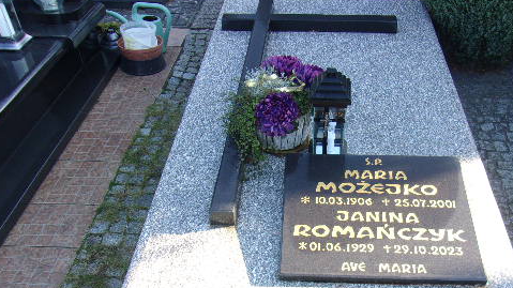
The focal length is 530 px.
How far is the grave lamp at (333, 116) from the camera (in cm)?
157.7
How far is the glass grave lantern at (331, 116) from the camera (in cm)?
157.7
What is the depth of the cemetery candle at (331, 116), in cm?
157.7
